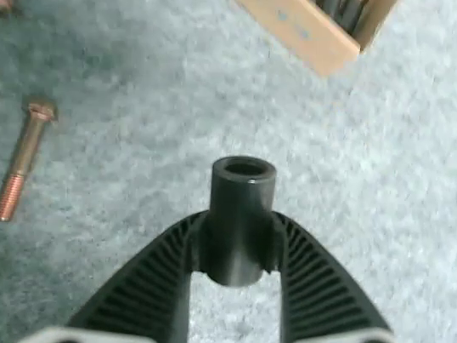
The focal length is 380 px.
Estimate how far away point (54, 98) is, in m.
0.243
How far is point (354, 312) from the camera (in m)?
0.084
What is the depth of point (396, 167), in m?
0.331
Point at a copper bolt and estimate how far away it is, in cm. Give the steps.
Position in the image: (42, 111)
Endpoints: (6, 221), (46, 100)
Apparent size = sqrt((46 - 6)^2 + (221 - 100)^2) = 127 px
Physical size ≈ 7.5 cm
Distance = focal length * physical size / apparent size = 380 * 7.5 / 127 = 22.4 cm
